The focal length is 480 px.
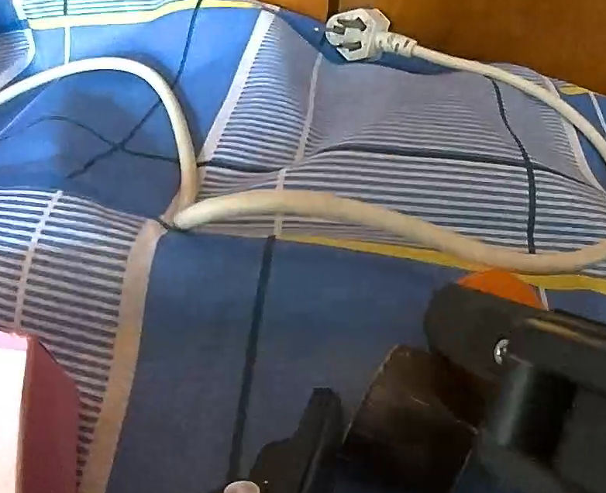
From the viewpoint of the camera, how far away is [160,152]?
190 mm

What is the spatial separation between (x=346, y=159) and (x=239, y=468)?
0.110 meters

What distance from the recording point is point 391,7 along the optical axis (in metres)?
0.251

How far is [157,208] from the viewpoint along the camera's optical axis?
15.6cm

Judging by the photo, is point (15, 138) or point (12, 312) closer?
point (12, 312)

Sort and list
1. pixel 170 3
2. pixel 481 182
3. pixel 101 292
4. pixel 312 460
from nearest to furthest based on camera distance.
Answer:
pixel 312 460 → pixel 101 292 → pixel 481 182 → pixel 170 3

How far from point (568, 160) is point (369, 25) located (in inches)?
5.12

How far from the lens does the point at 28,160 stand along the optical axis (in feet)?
0.551

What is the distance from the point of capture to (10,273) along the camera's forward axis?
13.1 centimetres

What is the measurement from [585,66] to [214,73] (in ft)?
0.737

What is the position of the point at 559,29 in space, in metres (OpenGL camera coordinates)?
(0.147, 0.136, -0.238)

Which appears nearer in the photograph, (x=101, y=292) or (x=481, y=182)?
(x=101, y=292)

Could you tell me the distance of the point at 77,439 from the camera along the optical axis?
4.29 inches

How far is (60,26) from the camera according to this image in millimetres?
245

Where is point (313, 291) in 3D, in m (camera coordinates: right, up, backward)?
(0.003, -0.013, -0.135)

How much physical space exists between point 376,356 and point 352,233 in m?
0.042

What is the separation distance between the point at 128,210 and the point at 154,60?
0.402 ft

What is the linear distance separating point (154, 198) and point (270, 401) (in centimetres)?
8.2

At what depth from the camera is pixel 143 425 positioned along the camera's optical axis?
0.385 feet

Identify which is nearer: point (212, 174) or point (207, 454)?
point (207, 454)

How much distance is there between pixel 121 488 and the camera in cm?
10.6

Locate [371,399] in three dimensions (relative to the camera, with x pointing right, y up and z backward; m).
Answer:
(0.014, -0.033, -0.100)

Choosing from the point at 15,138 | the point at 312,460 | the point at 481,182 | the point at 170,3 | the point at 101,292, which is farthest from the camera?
the point at 170,3
